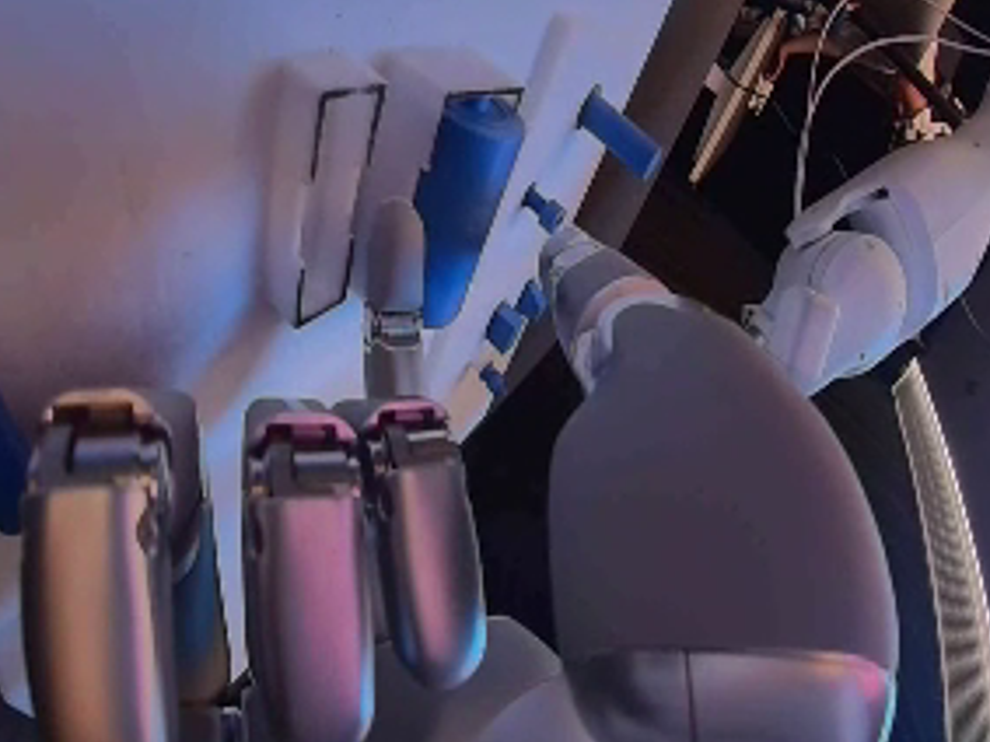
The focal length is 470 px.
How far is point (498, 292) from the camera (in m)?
0.272
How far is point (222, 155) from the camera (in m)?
0.085
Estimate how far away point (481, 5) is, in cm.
12.4
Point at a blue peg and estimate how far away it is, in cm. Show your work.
Position in the image: (467, 201)
Opposite edges: (419, 190), (495, 216)
Size in the image = √((495 - 419)² + (216 - 190)²) = 80 px
Real size ≈ 2.2 cm
Distance from the camera = focal length × real size / size in the image = 470 × 2.2 / 80 = 12.9 cm
